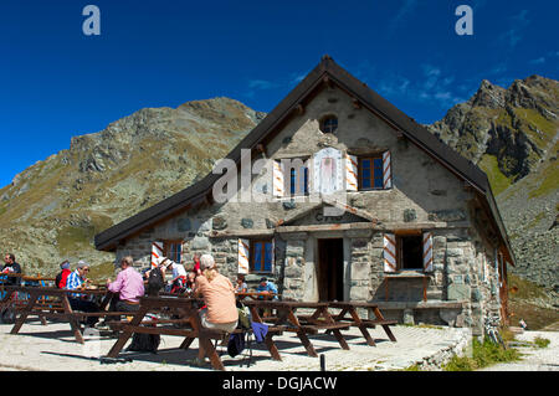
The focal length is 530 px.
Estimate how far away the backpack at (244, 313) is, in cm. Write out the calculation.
Edges: (243, 303), (245, 329)
True span ~ 32.1 cm
Span in the image = sqrt((245 - 243)**2 + (329 - 303)**2) = 26 px
Distance from the camera = focal length * true span / span in the image = 530 * 32.1 / 26 = 654.3 cm
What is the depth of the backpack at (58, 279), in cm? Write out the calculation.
Edges: (59, 271), (57, 288)
True span ~ 36.6 cm
Span in the image = sqrt((59 - 57)**2 + (288 - 271)**2) = 17 px
Distance from the camera = focal length * true span / span in the image = 530 * 36.6 / 17 = 1141.1 cm
